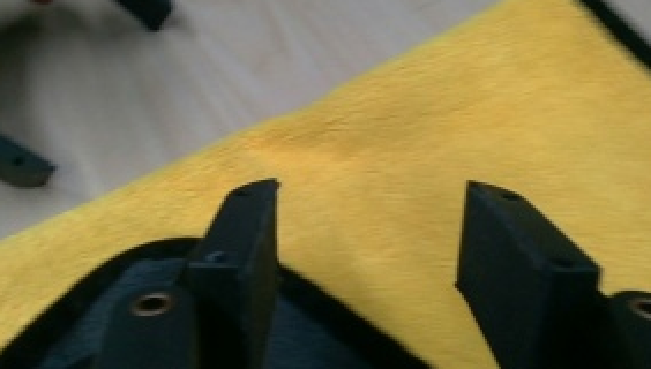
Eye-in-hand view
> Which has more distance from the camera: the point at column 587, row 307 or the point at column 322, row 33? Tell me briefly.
The point at column 322, row 33, I'd say.
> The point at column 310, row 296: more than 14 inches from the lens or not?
No
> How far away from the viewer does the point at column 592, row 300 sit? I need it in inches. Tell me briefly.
The depth is 2.7 inches.
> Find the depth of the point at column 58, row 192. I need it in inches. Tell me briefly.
About 7.7 inches.
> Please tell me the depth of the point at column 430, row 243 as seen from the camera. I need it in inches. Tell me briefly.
6.5 inches.
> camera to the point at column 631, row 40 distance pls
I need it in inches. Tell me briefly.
I'd estimate 7.8 inches.
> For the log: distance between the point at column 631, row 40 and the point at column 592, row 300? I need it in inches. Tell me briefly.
Estimated: 6.7 inches.
